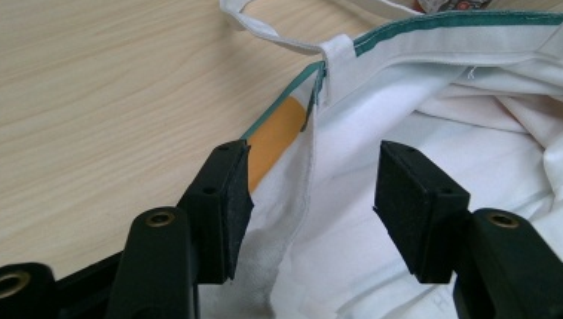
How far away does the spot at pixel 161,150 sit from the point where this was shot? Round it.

Depth: 22 cm.

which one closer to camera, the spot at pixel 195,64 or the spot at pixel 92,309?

Going with the spot at pixel 92,309.

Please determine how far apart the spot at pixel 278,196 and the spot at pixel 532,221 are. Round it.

Somewhere around 19 cm.

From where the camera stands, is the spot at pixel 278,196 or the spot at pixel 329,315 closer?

The spot at pixel 278,196 is closer.

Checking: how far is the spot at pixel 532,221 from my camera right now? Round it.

Estimated at 21 cm.

